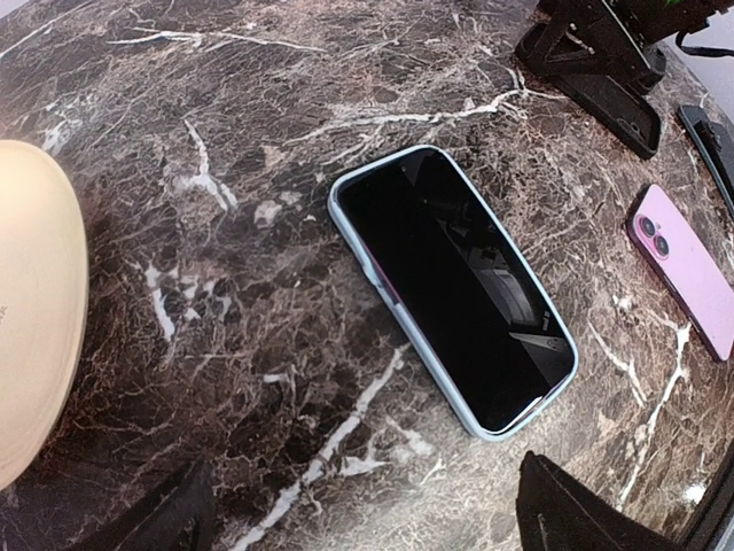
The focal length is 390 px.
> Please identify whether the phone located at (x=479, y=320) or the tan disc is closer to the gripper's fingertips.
the phone
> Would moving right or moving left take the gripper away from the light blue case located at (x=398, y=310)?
left
